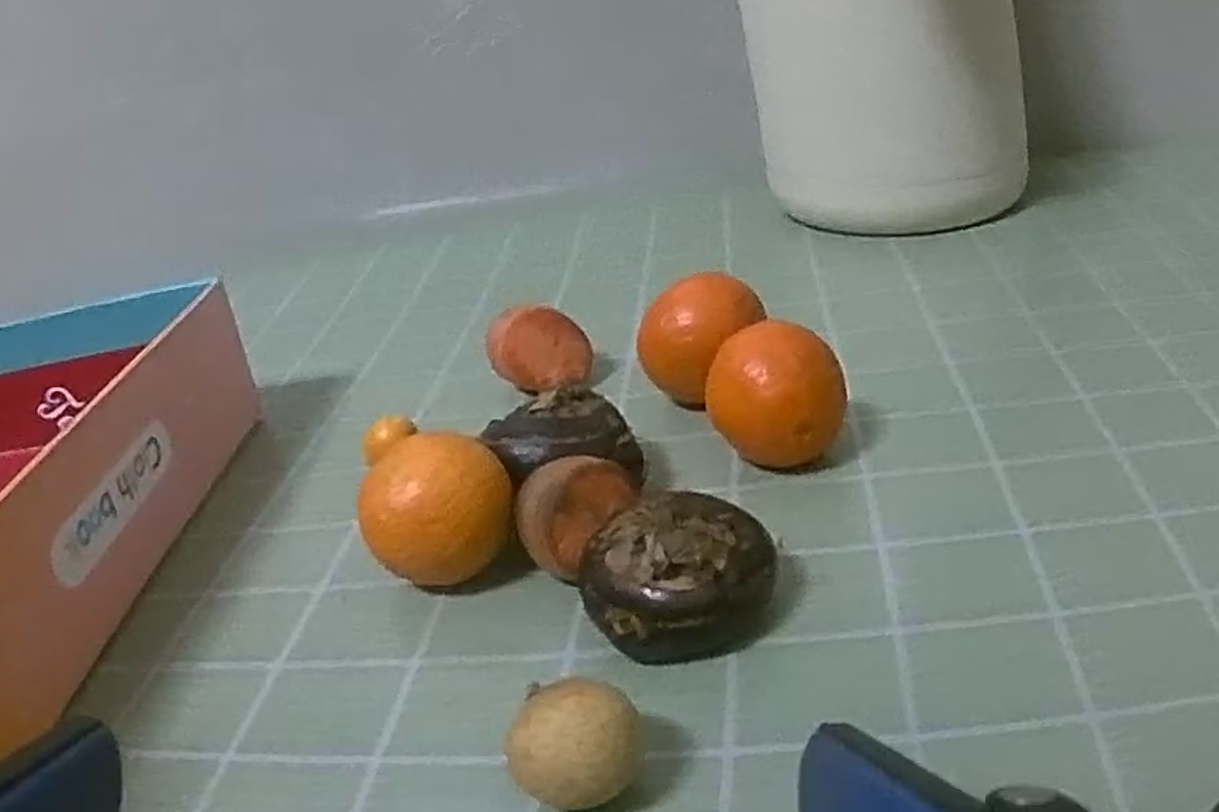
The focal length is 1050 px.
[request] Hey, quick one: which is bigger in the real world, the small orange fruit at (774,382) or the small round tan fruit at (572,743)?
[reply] the small orange fruit
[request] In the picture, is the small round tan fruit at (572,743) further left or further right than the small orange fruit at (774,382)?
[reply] left
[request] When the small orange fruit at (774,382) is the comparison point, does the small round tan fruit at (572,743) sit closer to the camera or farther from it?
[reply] closer
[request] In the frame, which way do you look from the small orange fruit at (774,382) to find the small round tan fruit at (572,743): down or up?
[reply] down
